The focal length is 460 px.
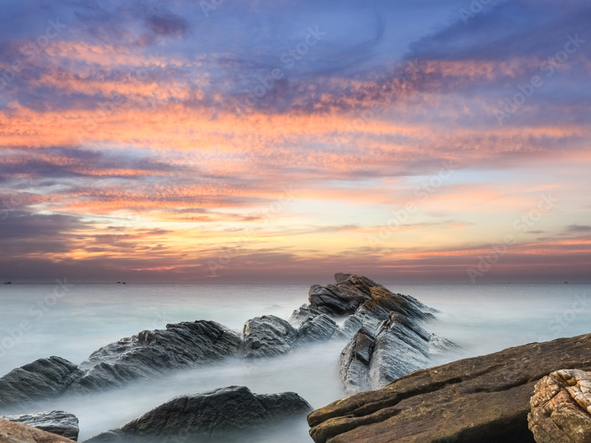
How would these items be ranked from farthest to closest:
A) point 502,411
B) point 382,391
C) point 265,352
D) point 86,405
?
point 265,352 > point 86,405 > point 382,391 > point 502,411

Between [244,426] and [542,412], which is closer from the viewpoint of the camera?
[542,412]

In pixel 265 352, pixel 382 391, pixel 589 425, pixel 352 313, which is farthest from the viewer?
pixel 352 313

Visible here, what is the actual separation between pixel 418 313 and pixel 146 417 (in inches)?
1176

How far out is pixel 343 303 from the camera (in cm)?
3982

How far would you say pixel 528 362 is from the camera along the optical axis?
32.8 ft

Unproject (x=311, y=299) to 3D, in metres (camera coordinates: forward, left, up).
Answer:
(41.22, -1.46, -7.14)

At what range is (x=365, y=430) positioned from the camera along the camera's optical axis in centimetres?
932

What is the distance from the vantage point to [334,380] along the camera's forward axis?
1879cm

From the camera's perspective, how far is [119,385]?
17.9 meters

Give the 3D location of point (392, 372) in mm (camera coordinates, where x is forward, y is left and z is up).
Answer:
(15720, -3373, -5279)

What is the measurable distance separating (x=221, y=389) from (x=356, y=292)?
30254 millimetres

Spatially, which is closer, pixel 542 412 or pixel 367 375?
pixel 542 412

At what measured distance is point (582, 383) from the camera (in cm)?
715

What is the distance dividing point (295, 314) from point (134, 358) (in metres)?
19.8

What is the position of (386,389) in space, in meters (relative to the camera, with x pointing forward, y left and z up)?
(10.72, -2.15, -4.01)

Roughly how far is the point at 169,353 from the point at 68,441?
51.1ft

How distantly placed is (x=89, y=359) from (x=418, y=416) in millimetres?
15484

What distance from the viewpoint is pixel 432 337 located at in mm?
27417

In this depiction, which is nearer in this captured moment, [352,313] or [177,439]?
[177,439]

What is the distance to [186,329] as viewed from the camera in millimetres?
22805

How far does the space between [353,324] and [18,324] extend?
3116 centimetres

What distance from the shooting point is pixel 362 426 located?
957cm
